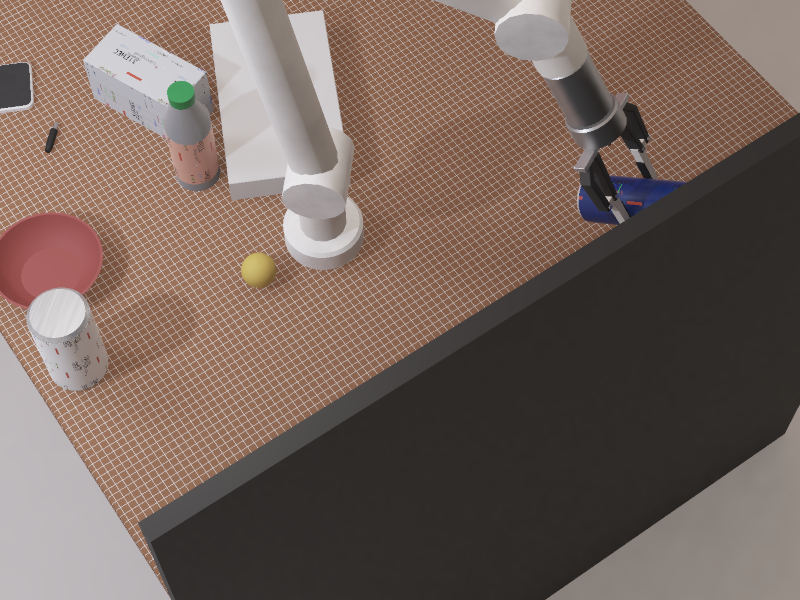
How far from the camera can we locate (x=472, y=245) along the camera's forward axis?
1777mm

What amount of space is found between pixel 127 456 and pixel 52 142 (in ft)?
1.39

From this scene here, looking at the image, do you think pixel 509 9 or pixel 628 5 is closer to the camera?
pixel 509 9

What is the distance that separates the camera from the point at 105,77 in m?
1.82

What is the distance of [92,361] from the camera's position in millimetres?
1650

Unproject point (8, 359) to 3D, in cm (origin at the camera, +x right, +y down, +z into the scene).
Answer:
(-62.2, 9.5, 244.3)

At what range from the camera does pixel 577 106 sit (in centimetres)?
152.2

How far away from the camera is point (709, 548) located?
228.3 centimetres

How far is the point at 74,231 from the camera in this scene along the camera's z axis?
1.77 m

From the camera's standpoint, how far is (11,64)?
1.90 metres

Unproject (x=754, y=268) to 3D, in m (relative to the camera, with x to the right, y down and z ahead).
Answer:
(0.378, -0.034, 1.640)

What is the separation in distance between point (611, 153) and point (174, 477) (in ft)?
2.12

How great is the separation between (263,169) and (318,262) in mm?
135

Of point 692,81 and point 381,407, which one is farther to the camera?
point 692,81

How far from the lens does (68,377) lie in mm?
1656

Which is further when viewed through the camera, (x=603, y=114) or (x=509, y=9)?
(x=603, y=114)

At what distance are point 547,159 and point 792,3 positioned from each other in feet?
3.78
